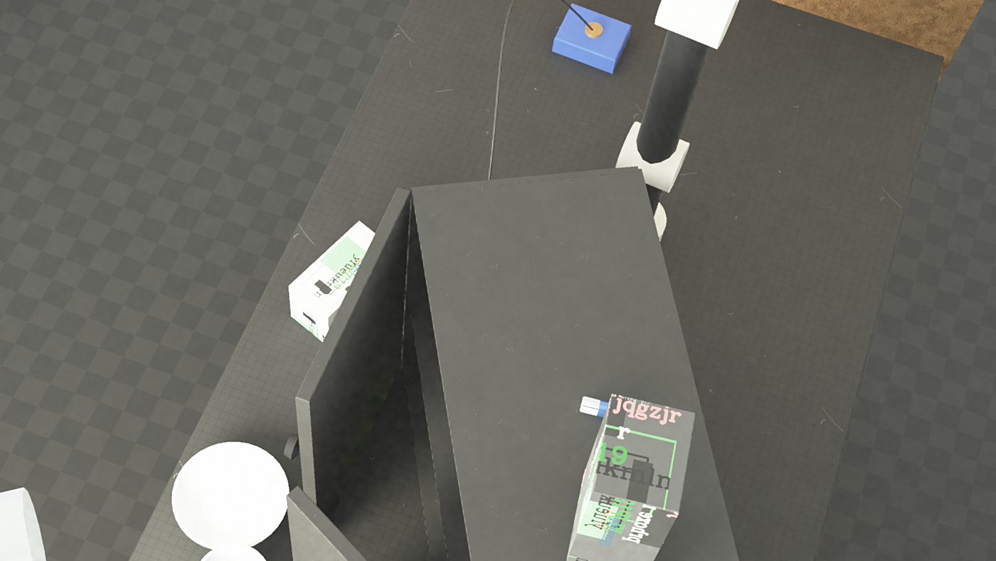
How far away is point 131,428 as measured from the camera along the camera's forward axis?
2670 millimetres

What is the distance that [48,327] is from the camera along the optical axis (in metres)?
2.753

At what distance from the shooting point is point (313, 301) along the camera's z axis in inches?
69.27

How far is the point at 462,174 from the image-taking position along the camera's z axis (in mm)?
1957

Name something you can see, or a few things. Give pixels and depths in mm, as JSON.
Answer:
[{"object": "box", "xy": [632, 482], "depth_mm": 1155}]

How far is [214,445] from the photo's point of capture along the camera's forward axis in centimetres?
170.2

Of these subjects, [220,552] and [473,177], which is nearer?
[220,552]

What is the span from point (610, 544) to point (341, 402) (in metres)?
0.385

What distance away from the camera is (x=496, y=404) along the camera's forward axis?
136.7 cm

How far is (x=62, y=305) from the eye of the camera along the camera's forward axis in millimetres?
2776

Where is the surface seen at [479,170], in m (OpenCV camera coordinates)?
(-0.025, -0.144, 1.961)

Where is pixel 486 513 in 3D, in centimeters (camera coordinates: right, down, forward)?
(-1.0, 20.5, 131.5)

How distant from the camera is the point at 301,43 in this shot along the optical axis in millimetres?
3114

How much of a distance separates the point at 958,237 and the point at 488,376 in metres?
1.889

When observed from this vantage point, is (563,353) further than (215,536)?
No

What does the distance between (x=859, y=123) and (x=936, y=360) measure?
0.964 meters

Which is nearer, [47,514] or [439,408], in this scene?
[439,408]

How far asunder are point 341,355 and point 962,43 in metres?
2.249
